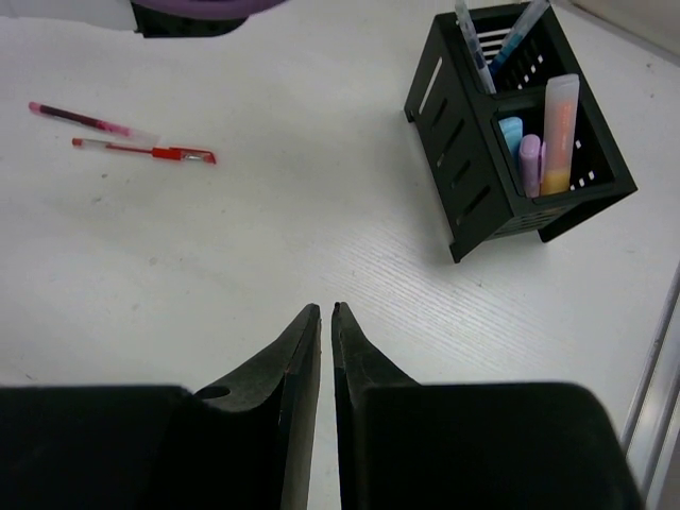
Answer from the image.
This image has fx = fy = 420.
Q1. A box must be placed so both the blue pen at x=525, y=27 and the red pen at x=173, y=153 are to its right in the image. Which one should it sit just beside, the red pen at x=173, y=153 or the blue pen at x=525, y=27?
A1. the red pen

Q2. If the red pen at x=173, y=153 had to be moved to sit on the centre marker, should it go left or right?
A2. right

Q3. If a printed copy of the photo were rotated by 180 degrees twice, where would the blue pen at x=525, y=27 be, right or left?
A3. right

